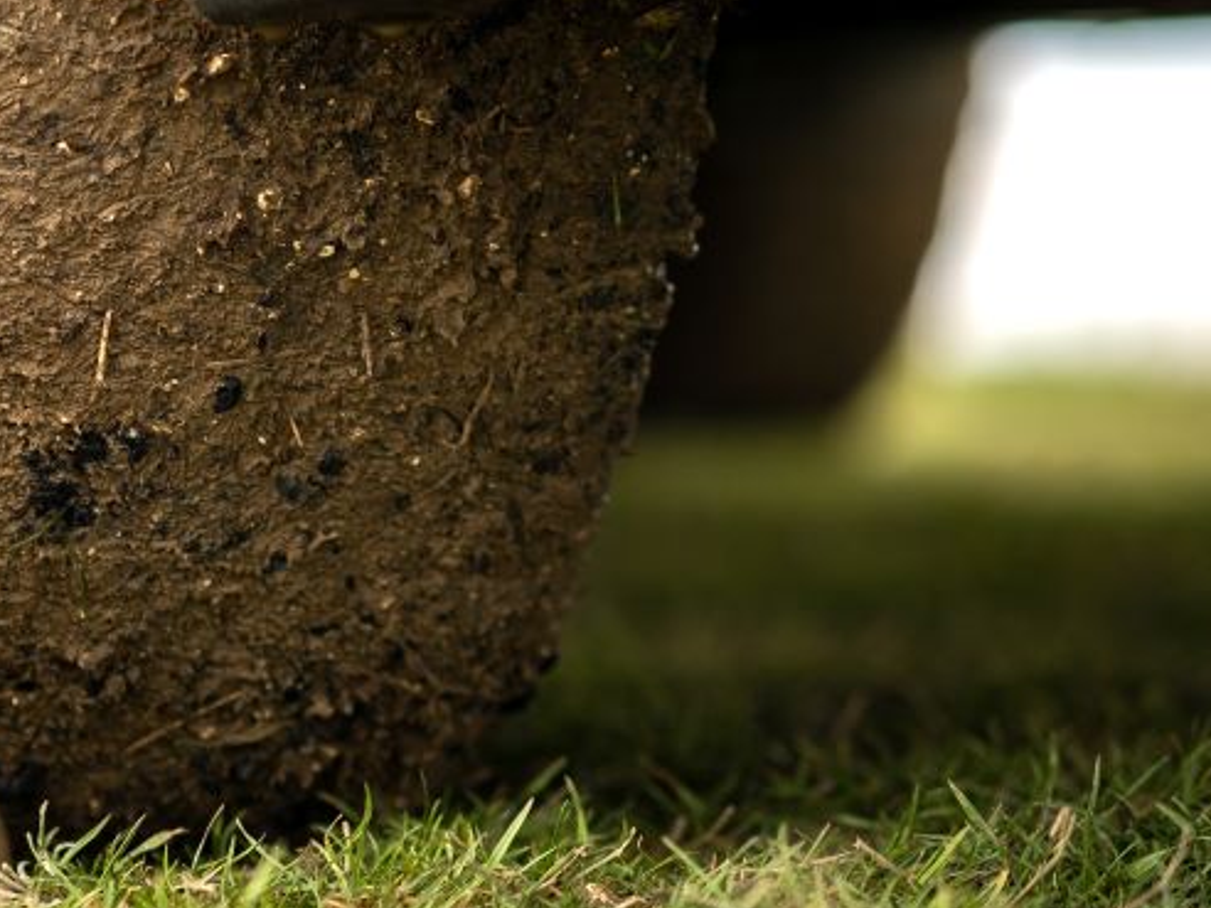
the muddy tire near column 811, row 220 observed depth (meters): 2.22
